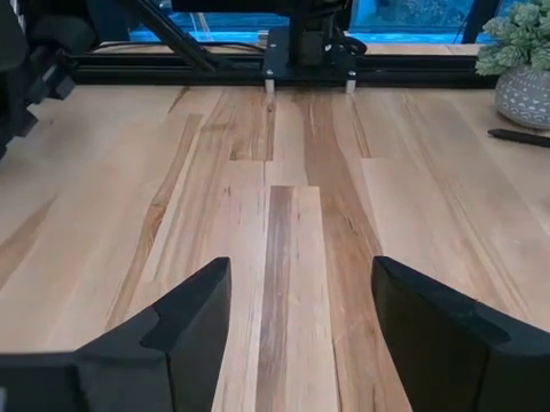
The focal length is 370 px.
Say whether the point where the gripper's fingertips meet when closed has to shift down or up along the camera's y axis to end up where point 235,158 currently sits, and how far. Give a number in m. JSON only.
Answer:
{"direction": "up", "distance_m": 0.066}

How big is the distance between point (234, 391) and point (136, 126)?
322 millimetres

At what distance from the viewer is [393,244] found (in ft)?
0.924

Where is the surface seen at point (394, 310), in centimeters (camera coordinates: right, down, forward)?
(2.9, 2.5, 9.0)

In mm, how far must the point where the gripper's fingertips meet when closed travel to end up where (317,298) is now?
144

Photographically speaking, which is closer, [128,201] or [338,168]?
[128,201]

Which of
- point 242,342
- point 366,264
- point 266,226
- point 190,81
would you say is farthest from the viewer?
point 190,81

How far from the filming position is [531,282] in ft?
0.833

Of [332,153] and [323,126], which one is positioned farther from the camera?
[323,126]

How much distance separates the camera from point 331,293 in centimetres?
24.8

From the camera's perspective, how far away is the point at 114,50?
59.9 centimetres

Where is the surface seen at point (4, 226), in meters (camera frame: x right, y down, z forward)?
(-0.220, 0.016, 0.297)

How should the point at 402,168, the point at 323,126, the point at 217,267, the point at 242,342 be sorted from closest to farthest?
the point at 217,267
the point at 242,342
the point at 402,168
the point at 323,126

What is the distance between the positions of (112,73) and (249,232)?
1.163 feet

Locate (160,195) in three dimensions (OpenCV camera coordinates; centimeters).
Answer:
(-10.1, -1.0, 32.8)

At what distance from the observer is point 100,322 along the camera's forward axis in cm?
23.2

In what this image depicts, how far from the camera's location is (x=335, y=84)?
19.14 inches

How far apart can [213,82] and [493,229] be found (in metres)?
0.377

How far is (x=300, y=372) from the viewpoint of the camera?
0.208m

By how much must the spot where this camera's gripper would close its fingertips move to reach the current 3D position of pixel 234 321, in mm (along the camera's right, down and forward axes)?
(-35, 54, 123)

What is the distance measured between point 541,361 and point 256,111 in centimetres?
42.4

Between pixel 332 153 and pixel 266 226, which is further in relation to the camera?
pixel 332 153

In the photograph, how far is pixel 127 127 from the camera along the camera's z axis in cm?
41.9

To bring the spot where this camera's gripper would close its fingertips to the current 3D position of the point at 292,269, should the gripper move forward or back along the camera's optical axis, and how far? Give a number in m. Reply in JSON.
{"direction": "forward", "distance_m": 0.154}

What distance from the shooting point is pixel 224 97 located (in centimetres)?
47.4

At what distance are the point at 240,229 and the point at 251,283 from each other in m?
0.054

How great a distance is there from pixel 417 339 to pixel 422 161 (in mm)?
316
